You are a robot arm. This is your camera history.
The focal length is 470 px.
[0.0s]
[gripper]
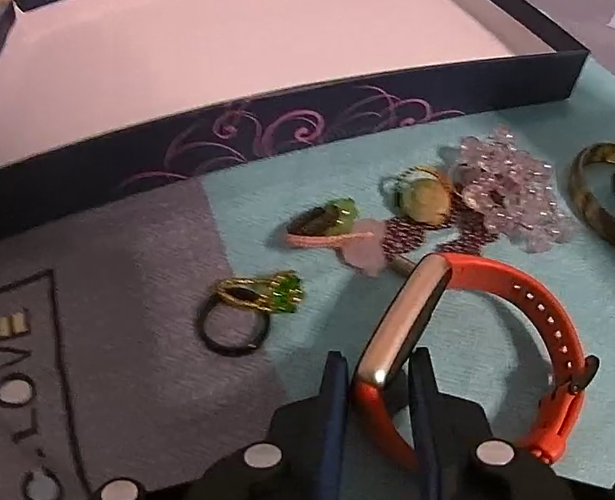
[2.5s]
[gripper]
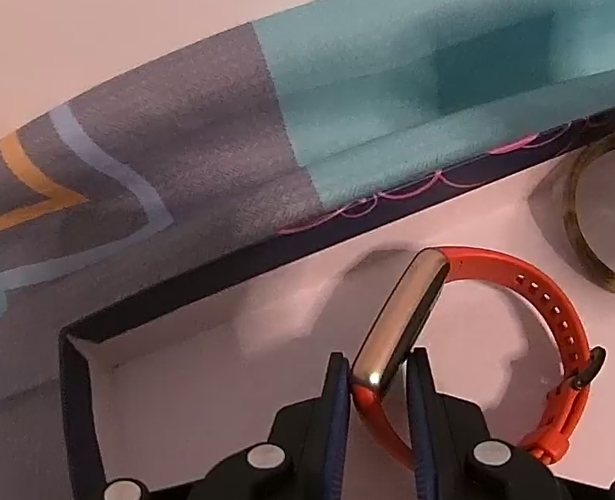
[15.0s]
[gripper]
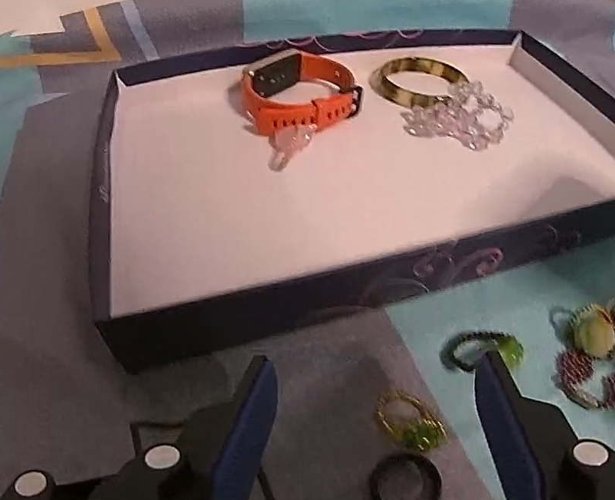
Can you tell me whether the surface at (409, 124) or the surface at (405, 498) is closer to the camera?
The surface at (405, 498).
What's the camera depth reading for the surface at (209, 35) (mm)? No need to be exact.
332 millimeters.
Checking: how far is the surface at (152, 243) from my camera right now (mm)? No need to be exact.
196 millimeters.
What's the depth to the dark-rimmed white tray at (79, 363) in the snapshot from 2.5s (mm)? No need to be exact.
133 millimeters.
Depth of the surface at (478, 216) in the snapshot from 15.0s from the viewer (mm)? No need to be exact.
210 millimeters.
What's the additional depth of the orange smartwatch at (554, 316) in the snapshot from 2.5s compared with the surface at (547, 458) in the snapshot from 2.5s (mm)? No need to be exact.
24 millimeters.
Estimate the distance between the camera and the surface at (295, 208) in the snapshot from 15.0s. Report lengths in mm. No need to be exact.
212 millimeters.
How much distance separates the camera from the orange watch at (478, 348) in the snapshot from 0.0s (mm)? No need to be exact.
135 millimeters.
